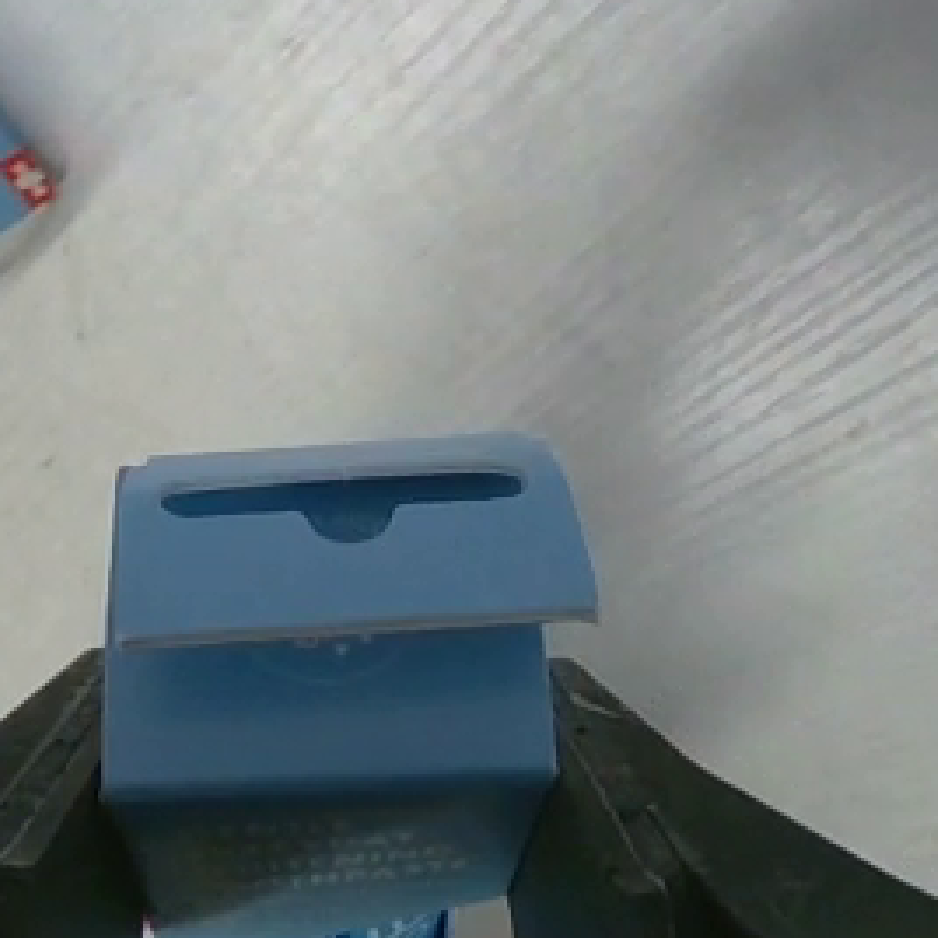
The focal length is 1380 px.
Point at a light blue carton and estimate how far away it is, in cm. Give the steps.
Position in the image: (330, 705)
Endpoints: (106, 771), (554, 771)
Apparent span = 554 − 106 = 448 px
Physical span ≈ 3.5 cm
Distance from the camera = focal length × physical span / apparent span = 1380 × 3.5 / 448 = 10.8 cm
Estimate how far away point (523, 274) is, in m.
0.222
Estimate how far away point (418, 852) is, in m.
0.118
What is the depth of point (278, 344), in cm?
24.9
